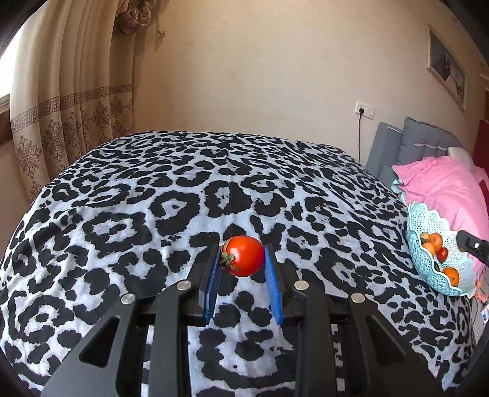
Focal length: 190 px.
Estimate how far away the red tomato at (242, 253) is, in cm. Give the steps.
Real size ≈ 2.6 cm
Opposite edges: (242, 235), (242, 276)
Size in pixels = 276 - 235 = 41 px
Distance from the camera = focal length × real size / size in pixels = 190 × 2.6 / 41 = 12.0 cm
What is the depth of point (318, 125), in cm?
108.7
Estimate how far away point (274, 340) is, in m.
0.125
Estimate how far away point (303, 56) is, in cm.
83.7
